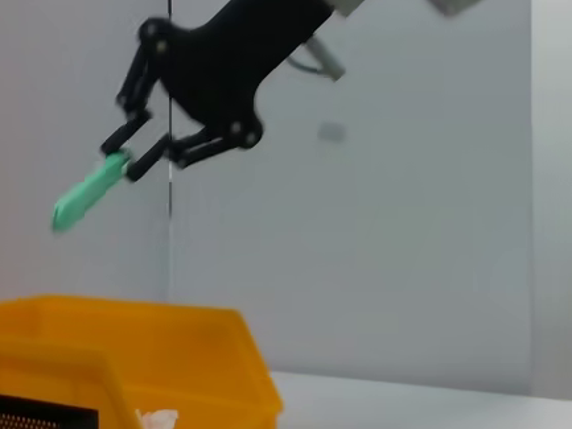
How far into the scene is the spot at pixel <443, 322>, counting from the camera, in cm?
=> Approximately 82.9 cm.
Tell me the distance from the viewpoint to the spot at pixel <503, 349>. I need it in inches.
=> Estimated at 31.9 in.
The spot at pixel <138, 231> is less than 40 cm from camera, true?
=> No.
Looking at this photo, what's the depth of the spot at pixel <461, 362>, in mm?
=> The camera is 824 mm from the spot at pixel <461, 362>.
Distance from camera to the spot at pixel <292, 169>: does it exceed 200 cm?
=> No.
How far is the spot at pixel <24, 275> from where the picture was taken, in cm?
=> Somewhere near 70.6 cm.
